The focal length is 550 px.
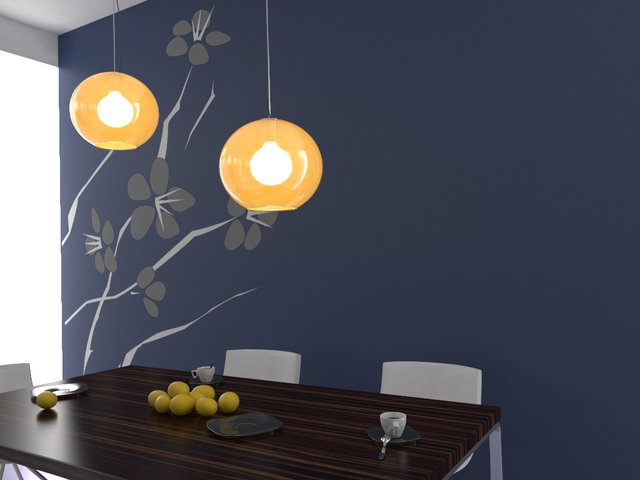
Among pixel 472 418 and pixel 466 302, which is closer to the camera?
pixel 472 418

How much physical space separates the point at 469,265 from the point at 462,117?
2.75 feet

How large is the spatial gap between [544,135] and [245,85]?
2.09m

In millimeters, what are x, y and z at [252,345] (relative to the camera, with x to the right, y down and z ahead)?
(-477, 740, 3896)

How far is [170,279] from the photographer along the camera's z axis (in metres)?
4.33

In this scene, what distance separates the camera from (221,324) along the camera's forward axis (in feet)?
13.3

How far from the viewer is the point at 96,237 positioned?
15.8 feet

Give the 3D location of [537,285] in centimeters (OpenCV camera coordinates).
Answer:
(114, 24, 290)

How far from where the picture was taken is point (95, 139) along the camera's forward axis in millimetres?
2279

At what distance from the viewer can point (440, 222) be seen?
3182 millimetres

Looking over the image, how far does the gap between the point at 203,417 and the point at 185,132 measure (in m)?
2.76

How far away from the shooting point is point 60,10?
15.3ft

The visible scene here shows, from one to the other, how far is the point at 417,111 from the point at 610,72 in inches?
39.9

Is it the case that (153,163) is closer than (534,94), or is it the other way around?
(534,94)

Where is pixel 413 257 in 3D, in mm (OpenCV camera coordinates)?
(550, 105, 3264)

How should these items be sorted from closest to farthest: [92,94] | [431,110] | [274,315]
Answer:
1. [92,94]
2. [431,110]
3. [274,315]

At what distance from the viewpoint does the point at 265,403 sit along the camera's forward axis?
2197 mm

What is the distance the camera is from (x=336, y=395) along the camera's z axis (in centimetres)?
228

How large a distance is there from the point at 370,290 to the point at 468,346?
2.21ft

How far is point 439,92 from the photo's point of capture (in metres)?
3.20

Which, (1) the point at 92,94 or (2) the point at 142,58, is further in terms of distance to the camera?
(2) the point at 142,58

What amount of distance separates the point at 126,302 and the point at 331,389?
109 inches

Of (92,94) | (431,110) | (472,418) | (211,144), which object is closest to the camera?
(472,418)
